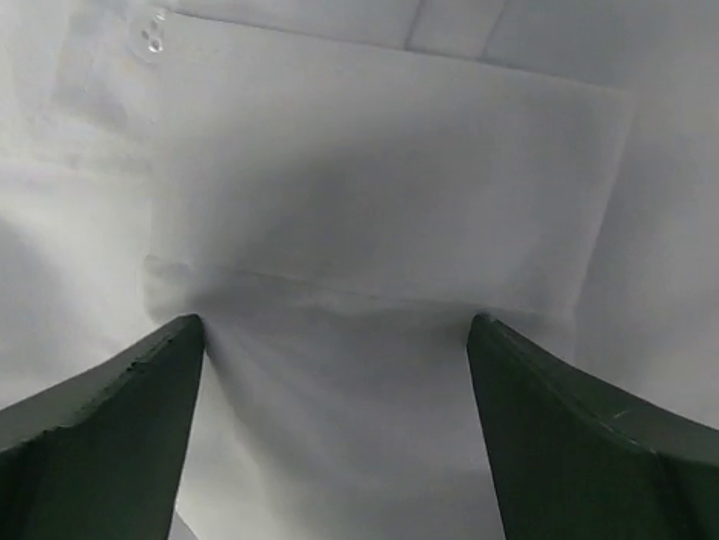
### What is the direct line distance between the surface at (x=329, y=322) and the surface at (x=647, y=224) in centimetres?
7.6 centimetres or so.

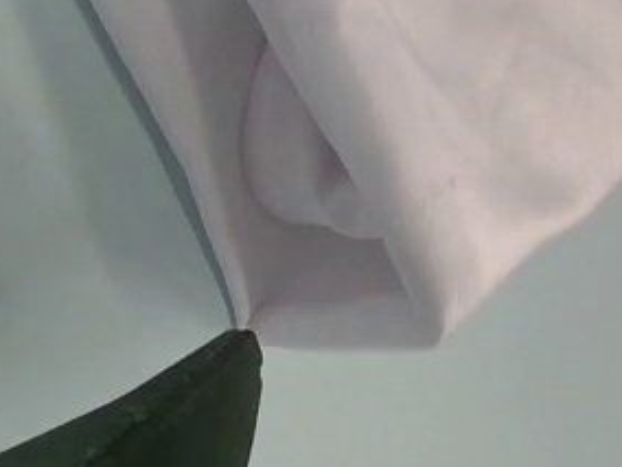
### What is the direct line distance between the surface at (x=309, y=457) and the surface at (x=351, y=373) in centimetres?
2.4 centimetres or so.

